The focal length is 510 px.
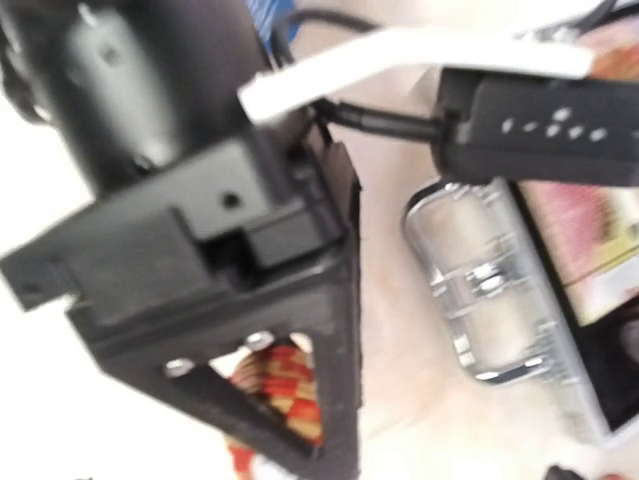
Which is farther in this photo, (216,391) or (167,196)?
(216,391)

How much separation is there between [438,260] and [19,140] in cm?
22.0

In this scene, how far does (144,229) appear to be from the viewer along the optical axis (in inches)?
3.33

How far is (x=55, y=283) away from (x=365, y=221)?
0.578ft

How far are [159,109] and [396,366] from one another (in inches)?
7.33

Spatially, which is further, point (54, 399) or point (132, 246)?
point (54, 399)

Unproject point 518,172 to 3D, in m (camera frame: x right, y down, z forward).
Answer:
(0.042, -0.014, 0.100)

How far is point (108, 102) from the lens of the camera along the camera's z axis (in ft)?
0.301

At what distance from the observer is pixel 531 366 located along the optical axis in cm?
22.4

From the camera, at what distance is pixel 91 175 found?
98 mm

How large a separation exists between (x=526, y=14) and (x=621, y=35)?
2.42 inches

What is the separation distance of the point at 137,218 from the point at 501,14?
271mm

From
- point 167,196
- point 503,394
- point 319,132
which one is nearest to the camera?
point 167,196

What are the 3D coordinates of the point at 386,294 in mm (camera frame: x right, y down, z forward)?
(35, 26, 246)

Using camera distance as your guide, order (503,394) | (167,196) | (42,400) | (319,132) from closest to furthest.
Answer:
(167,196) < (319,132) < (42,400) < (503,394)

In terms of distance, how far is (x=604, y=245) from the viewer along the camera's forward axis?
0.236 meters

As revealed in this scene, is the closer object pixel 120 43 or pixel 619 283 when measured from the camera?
pixel 120 43

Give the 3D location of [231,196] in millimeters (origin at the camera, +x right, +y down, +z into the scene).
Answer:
(-13, -7, 80)

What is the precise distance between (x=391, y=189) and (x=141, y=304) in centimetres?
17.7

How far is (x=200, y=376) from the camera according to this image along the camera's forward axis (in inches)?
4.69

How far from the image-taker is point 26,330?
22.2cm

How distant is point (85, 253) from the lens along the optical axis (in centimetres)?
8.7

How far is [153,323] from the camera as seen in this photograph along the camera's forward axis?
0.329 feet
